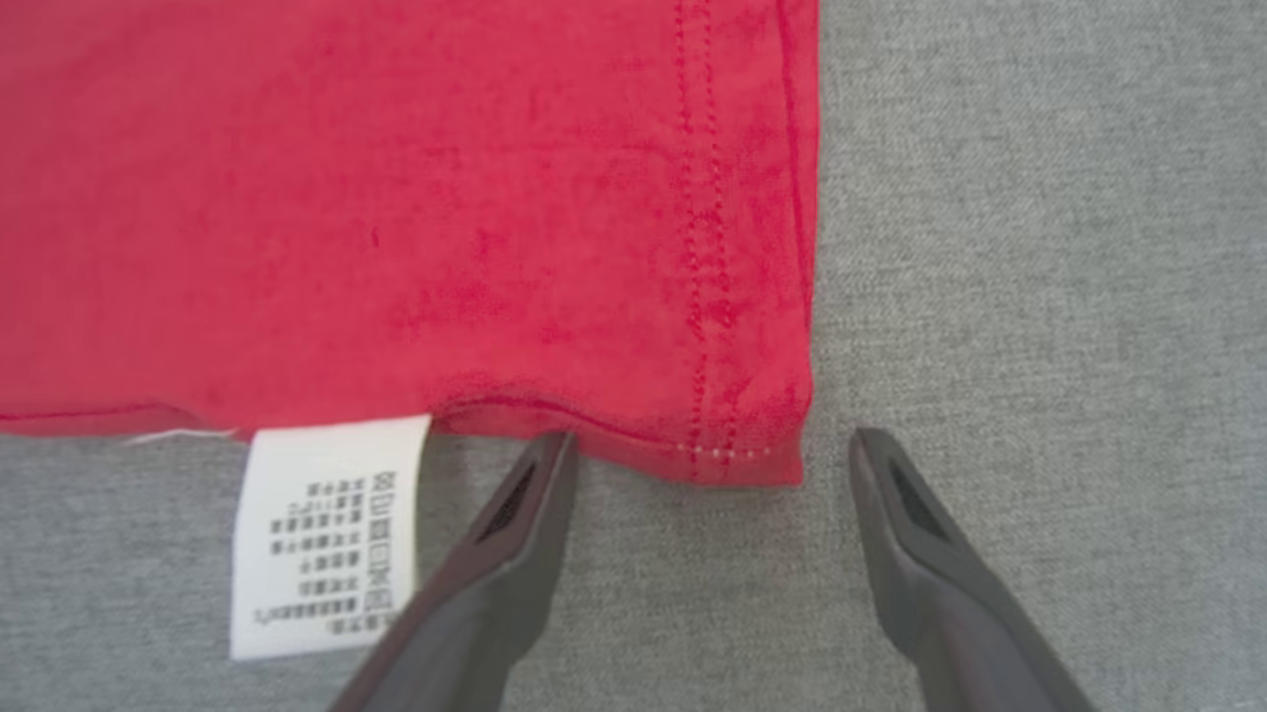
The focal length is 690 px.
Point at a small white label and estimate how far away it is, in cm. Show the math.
Position in the image: (323, 527)
Opposite edges: (326, 649), (333, 426)
Size in pixels = √((333 − 326)² + (649 − 426)²) = 223 px
True size ≈ 3.3 cm
Depth = focal length × true size ÷ size in pixels = 690 × 3.3 ÷ 223 = 10.2 cm
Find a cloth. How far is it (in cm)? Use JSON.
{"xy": [328, 150], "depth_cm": 11.2}
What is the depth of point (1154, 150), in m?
0.115
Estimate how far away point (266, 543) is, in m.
0.097
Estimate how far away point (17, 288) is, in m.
0.108
